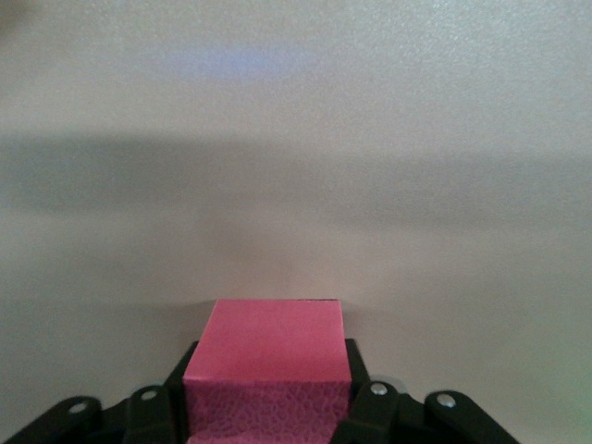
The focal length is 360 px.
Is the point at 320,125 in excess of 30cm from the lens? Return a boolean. False
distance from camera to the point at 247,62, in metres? 0.136m.
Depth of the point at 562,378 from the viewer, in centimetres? 19.0cm.
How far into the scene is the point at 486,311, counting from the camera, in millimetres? 176mm.
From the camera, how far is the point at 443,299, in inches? 6.8in.
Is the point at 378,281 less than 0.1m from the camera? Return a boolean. False
